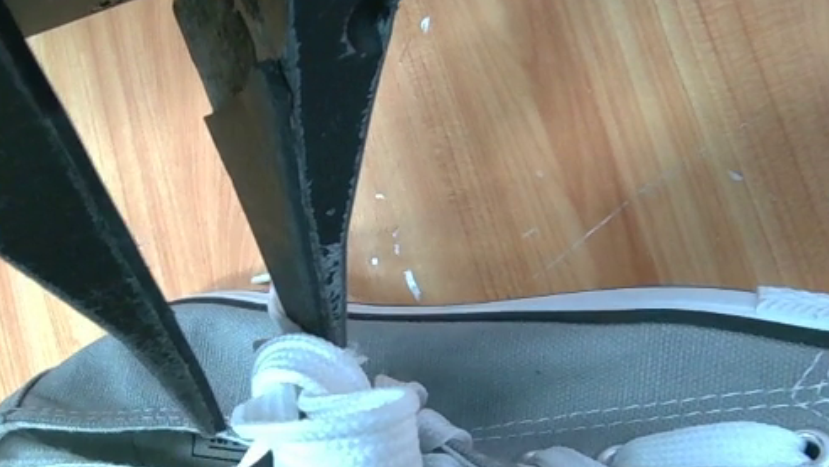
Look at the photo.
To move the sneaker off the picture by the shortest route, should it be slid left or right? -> right
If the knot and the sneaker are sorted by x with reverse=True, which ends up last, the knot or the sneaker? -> the knot
